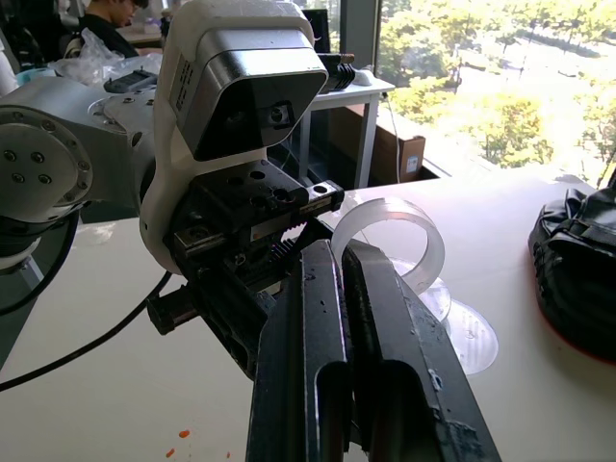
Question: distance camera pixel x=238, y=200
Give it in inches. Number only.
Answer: 5.3

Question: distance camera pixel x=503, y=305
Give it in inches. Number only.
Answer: 15.7

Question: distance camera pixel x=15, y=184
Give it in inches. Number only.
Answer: 7.1

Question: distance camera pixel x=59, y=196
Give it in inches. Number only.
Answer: 7.4

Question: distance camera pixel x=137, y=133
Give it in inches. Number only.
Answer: 6.6

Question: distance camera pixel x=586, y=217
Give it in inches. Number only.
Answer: 14.5

